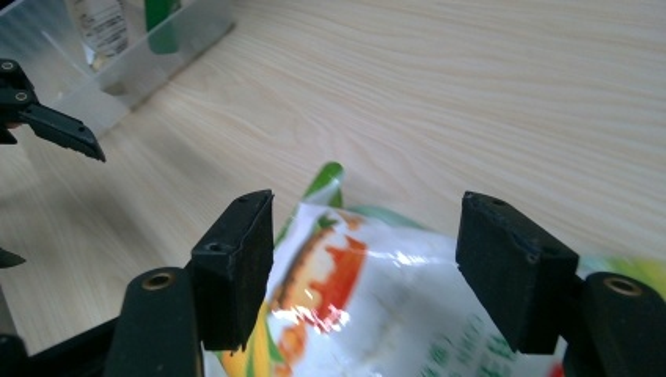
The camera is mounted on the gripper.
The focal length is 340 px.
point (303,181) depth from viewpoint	24.5 cm
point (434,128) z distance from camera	23.7 cm
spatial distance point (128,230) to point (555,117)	31.9 cm
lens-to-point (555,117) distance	21.5 cm
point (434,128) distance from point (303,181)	9.9 cm
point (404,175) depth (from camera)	22.5 cm
